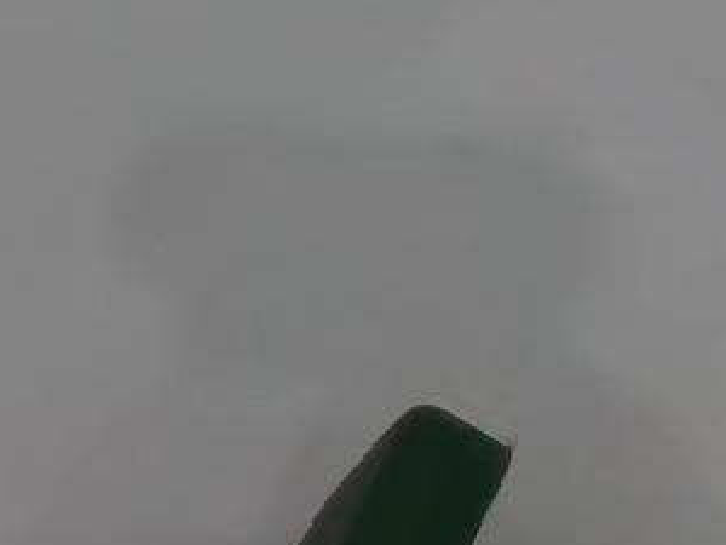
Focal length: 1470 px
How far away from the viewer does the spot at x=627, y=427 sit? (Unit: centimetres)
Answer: around 29.7 cm
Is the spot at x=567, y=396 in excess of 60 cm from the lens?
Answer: no
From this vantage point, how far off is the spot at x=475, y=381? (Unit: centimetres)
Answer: around 30.1 cm
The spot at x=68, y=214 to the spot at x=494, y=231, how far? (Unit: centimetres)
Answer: around 9.2 cm
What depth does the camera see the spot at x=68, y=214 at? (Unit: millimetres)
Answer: around 318 mm
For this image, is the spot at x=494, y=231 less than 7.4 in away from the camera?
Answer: no
